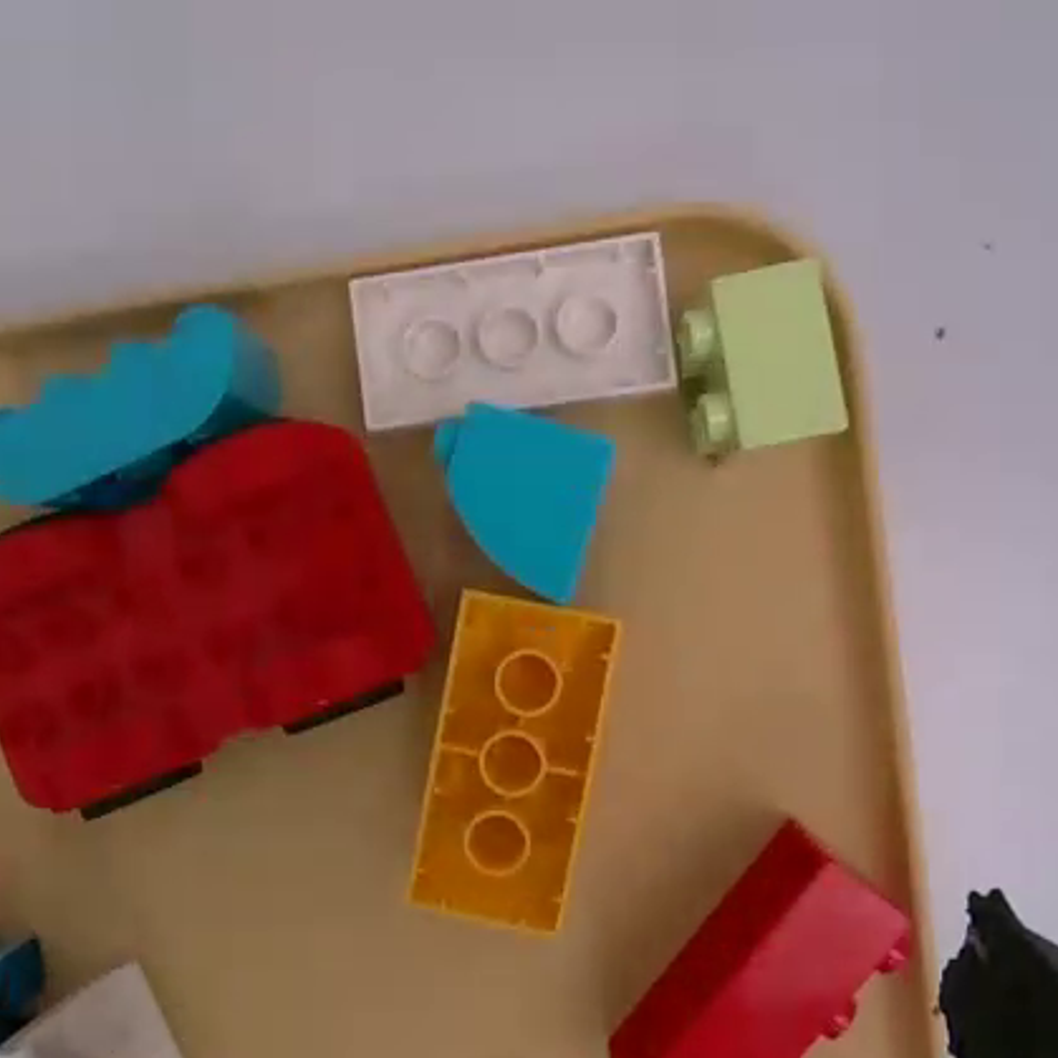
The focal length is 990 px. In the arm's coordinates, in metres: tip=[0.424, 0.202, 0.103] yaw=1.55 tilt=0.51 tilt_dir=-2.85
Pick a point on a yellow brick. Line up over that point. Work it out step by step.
Yellow brick: pixel (513, 761)
Where the gripper would land: (550, 802)
Gap right in the image: about -0.007 m
Gap up in the image: about 0.008 m
Image right, in the arm's axes = (cos(yaw), sin(yaw)) = (cos(1.55), sin(1.55)) = (0.021, 1.000)
Image up, in the arm's axes = (-sin(yaw), cos(yaw)) = (-1.000, 0.021)
Move = gap right * image right + gap up * image up = -0.007 * (0.021, 1.000) + 0.008 * (-1.000, 0.021) = (-0.008, -0.007) m
Goal = tip + move = (0.424, 0.202) + (-0.008, -0.007) = (0.416, 0.195) m
Length of the move = sqrt((-0.008)^2 + (-0.007)^2) = 0.011 m
Already lined up (within 0.02 m)? 0.011 < 0.02, so yes
